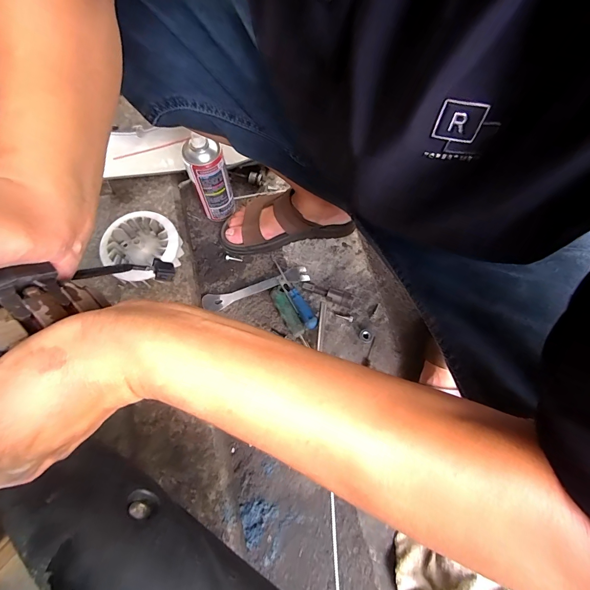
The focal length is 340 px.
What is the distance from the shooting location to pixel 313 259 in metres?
0.636

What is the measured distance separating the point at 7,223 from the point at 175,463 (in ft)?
1.366

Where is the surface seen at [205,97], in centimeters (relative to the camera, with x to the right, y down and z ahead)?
(-9.5, -20.8, 35.5)

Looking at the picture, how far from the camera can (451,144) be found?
14.8cm

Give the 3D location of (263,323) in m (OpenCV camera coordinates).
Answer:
(-0.056, 0.051, 0.592)

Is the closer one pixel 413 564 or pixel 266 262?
pixel 413 564

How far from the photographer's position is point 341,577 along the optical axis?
0.463m

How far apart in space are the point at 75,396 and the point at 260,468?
43.0 cm

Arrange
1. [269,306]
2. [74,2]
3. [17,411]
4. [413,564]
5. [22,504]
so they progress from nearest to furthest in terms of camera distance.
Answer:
[17,411]
[22,504]
[74,2]
[413,564]
[269,306]

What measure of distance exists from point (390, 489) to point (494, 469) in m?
0.043

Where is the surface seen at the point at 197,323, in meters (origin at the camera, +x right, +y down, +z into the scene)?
(-0.048, 0.014, 0.167)

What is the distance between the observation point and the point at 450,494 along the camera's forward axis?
5.54 inches

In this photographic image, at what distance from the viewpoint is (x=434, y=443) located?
14.6 centimetres

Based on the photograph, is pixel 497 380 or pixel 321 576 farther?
pixel 321 576

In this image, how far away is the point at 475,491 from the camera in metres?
0.138

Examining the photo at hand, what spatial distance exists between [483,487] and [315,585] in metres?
0.455

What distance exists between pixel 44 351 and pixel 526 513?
0.204m

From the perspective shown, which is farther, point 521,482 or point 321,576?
point 321,576

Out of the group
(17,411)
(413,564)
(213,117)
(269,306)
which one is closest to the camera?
(17,411)

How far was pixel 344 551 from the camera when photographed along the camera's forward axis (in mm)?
473

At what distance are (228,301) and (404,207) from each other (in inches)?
17.53

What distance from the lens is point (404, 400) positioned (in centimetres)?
16.3

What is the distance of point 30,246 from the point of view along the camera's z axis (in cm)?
14.8
